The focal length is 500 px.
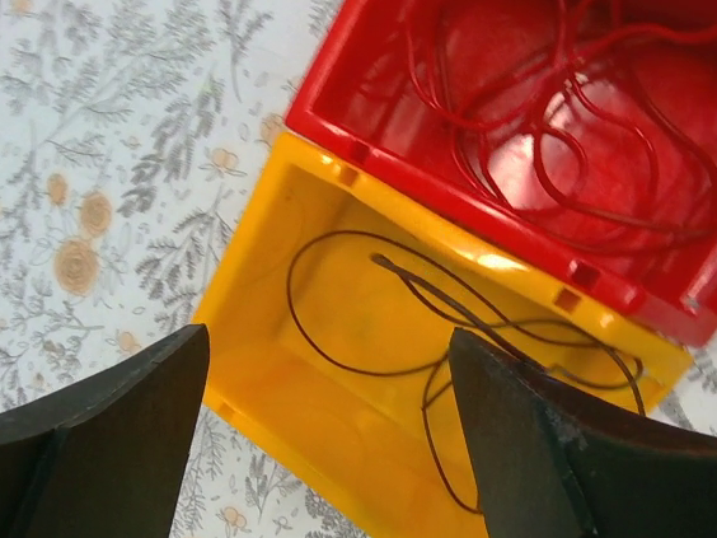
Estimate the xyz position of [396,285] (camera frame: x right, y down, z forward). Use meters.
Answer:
(0.019, 0.009, 0.261)

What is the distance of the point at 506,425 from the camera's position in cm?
10.3

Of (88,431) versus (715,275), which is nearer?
(88,431)

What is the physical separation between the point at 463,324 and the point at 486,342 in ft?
0.413

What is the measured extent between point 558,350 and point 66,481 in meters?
0.216

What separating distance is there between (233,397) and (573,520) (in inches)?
6.39

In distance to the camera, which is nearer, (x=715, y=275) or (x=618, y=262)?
(x=715, y=275)

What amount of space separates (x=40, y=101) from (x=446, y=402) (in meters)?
0.336

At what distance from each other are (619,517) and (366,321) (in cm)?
20.6

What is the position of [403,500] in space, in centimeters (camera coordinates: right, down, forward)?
(1.9, 9.7, 20.7)

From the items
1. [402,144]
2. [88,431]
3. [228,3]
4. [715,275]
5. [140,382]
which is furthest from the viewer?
[228,3]

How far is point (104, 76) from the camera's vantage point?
318 mm

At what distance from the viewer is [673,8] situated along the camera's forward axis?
0.640 feet

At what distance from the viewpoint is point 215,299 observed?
209mm

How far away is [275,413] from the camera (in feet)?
0.705

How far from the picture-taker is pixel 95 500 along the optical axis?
0.077 metres

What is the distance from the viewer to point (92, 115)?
1.061ft

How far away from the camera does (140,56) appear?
12.16 inches

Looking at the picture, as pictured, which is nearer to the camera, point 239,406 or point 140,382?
point 140,382

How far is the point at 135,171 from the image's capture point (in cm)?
31.4

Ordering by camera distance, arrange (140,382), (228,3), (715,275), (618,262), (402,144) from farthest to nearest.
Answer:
(228,3)
(402,144)
(618,262)
(715,275)
(140,382)

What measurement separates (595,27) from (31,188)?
1.187 feet

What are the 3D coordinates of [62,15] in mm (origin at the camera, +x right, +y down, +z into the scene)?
(-200, -171, 327)
